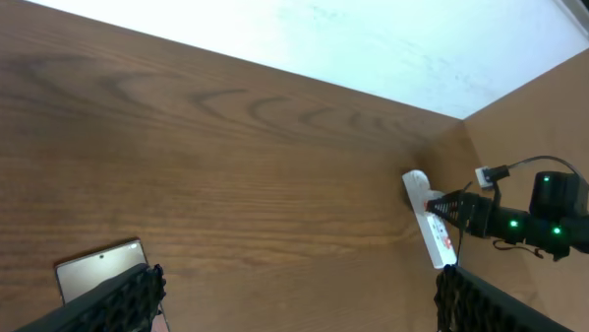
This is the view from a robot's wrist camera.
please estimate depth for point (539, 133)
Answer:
Around 86.0 centimeters.
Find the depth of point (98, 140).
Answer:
It's about 37.5 centimeters away.
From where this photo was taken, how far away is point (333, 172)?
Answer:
Estimated at 58.1 centimeters.
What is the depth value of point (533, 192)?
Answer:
I'd say 52.2 centimeters.
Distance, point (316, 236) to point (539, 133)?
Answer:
It comes to 76.4 centimeters.
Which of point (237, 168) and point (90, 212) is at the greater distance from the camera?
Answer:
Point (237, 168), it's more distant.
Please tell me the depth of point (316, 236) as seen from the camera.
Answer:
Point (316, 236) sits about 49.7 centimeters away.
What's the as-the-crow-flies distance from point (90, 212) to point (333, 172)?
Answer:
They're about 37.7 centimeters apart.
